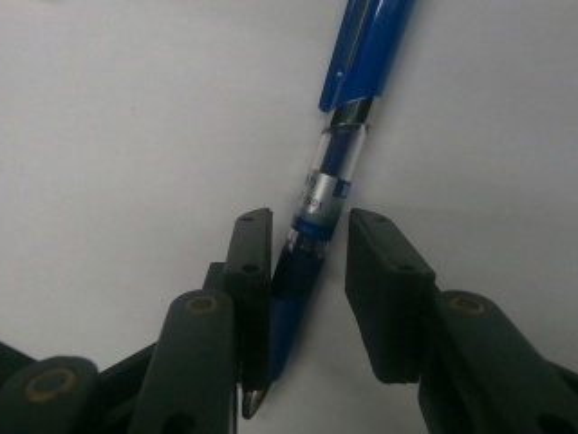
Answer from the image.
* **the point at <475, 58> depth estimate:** 9.8 cm.
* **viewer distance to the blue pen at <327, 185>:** 10.0 cm.
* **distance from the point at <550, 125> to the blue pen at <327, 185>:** 5.5 cm.
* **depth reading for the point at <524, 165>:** 9.9 cm.
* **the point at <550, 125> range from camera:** 9.7 cm.
